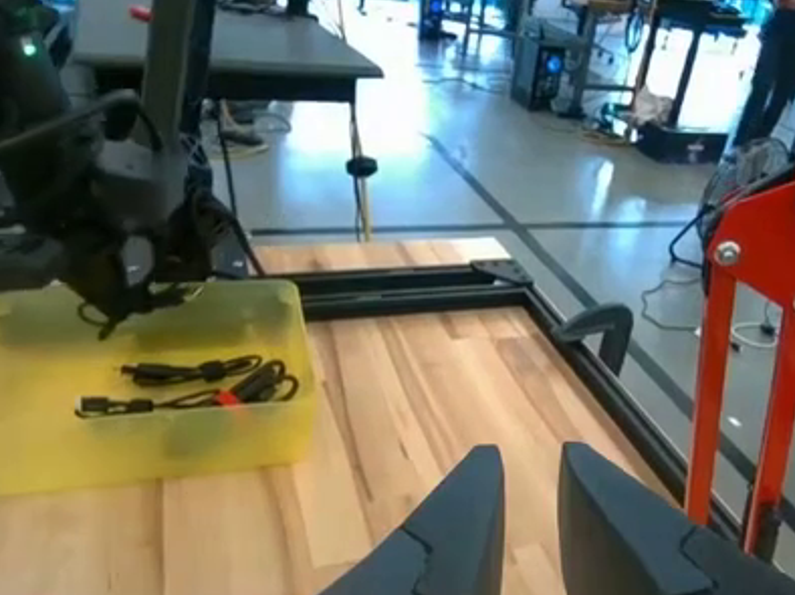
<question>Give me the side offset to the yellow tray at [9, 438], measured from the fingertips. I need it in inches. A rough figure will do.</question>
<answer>Left 12 inches.</answer>
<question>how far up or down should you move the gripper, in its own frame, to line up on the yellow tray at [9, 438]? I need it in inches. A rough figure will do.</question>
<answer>Down 6 inches.</answer>
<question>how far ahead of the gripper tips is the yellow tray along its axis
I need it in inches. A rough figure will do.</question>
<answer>11 inches.</answer>
